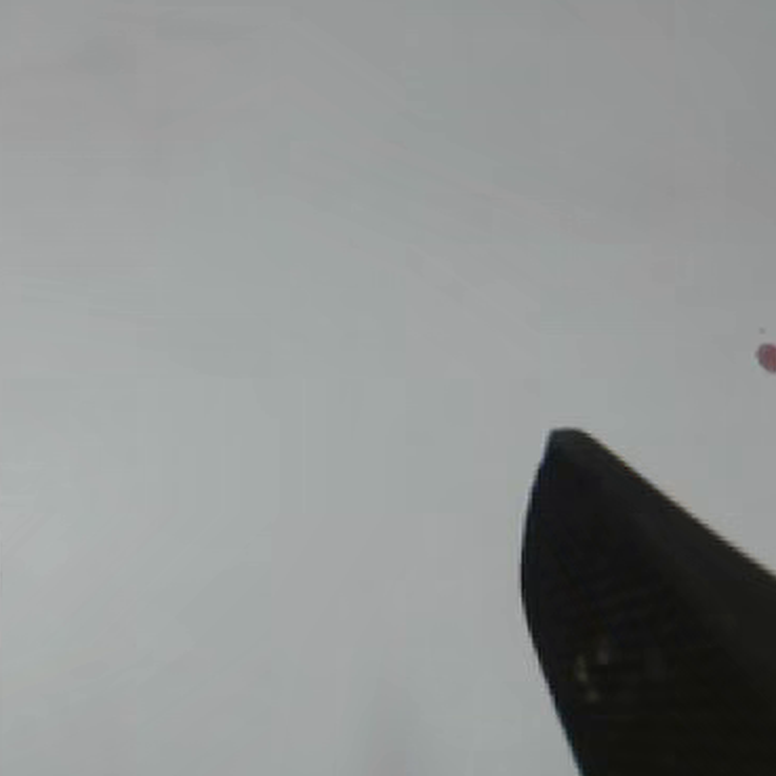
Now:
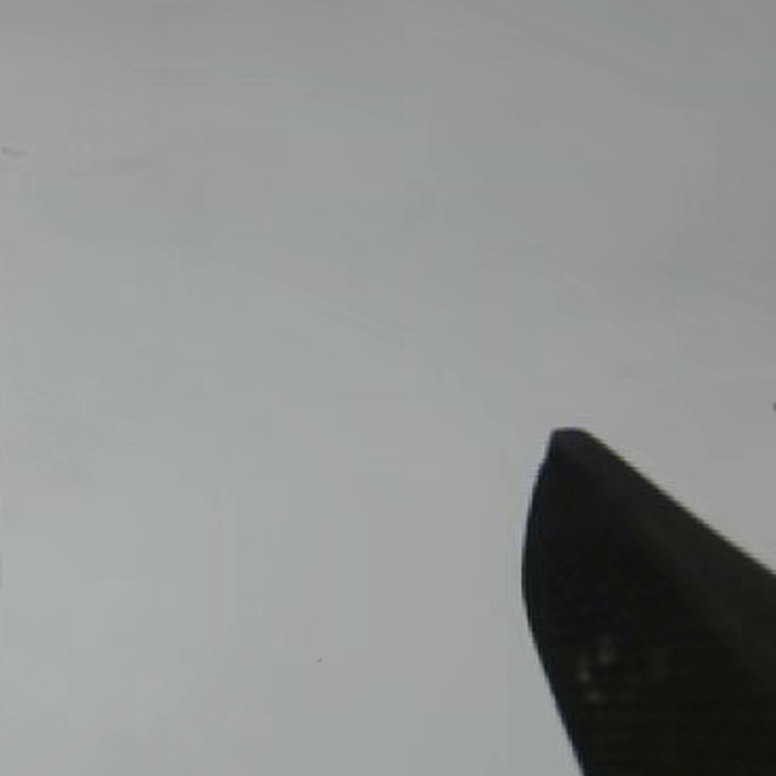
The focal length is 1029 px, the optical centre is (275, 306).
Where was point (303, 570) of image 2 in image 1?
[260, 529]
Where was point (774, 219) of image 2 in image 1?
[774, 140]
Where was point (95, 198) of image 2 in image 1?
[35, 101]
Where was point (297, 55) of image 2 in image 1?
out of view
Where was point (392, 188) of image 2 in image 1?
[364, 95]
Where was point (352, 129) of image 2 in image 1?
[321, 22]
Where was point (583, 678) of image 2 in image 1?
on the gripper
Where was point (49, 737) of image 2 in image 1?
out of view
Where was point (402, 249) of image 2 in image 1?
[373, 168]
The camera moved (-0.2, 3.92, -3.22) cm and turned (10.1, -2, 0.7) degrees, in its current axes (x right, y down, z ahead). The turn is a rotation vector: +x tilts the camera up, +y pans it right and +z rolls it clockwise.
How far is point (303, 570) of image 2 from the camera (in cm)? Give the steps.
Same point in image 1: (260, 529)
Lens distortion: small
With the camera's turn undone = (260, 529) rotated by (-10.1, 2, -0.7) degrees = (300, 729)
Shift in y = 729 - 570 = 159 px
Pixels from centre = 729 - 306 = 423 px
Depth = (focal length * move down - pixels from centre * move ahead) / shift = (1029 * 3.92 - 423 * (-3.22)) / 159 = (4033.68 - (-1362.06)) / 159 = 5395.74 / 159 = 33.9 cm
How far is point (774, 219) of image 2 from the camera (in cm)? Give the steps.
Same point in image 1: (774, 140)
Lens distortion: small
With the camera's turn undone = (774, 140) rotated by (-10.1, 2, -0.7) degrees = (811, 315)
Shift in y = 315 - 219 = 96 px
Pixels from centre = 315 - 306 = 9 px
Depth = (focal length * move down - pixels from centre * move ahead) / shift = (1029 * 3.92 - 9 * (-3.22)) / 96 = (4033.68 - (-28.98)) / 96 = 4062.66 / 96 = 42.3 cm
